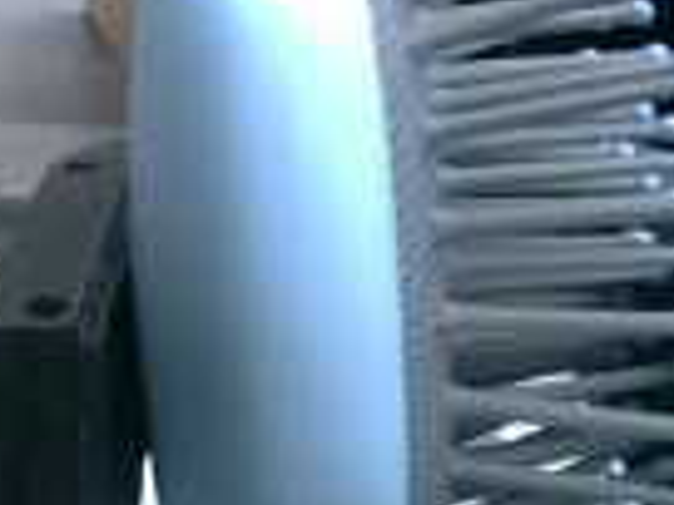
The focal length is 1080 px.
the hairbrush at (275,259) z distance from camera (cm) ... 7.2
